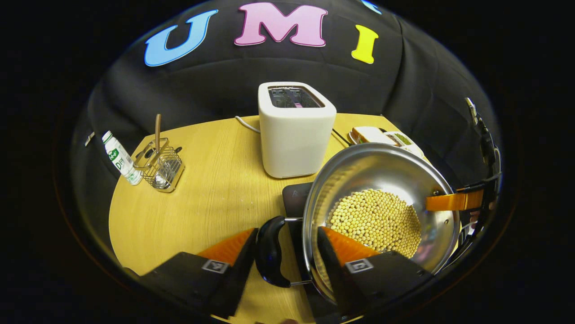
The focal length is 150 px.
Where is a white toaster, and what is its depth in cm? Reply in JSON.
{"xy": [296, 110], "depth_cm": 18.9}
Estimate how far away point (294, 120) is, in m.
0.191
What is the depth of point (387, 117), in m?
0.804
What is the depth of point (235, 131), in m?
0.438
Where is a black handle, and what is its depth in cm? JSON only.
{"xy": [268, 249], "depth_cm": 10.0}
